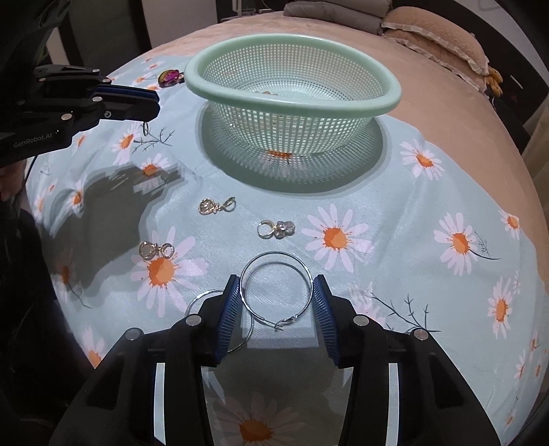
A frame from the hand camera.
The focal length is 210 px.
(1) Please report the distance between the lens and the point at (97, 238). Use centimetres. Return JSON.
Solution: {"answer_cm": 14.7}
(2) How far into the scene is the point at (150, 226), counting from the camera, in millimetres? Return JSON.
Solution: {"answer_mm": 153}
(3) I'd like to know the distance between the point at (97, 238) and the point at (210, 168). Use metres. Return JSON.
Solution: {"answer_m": 0.130}
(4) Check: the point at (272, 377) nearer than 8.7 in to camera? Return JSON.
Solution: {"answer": true}
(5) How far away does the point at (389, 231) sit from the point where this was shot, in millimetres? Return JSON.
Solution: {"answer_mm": 155}
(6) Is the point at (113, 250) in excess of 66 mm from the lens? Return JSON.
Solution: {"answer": true}
